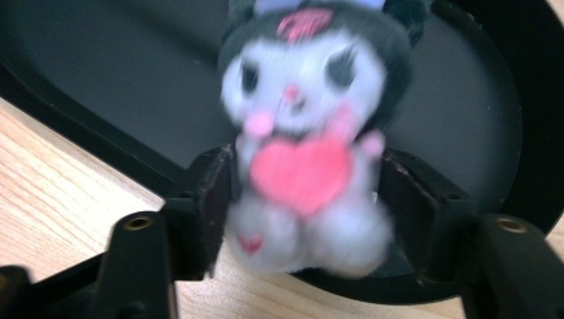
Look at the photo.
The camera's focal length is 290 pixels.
Distance of the surface at (198, 298) from camera < 0.076 m? -> No.
How far is the small plush toy at (302, 140) from me, looking through this camera? -> 0.087 m.
whats closer to the camera the surface at (326, 95) or the surface at (464, 31) -> The surface at (326, 95).
Which is nearest the camera out of the surface at (483, 118) and the surface at (334, 28)? -> The surface at (334, 28).
How far is the surface at (539, 52) from me, looking through this camera? -> 0.131 m.
What distance separates the surface at (483, 118) from the small plush toy at (302, 140)? -> 0.115 m.
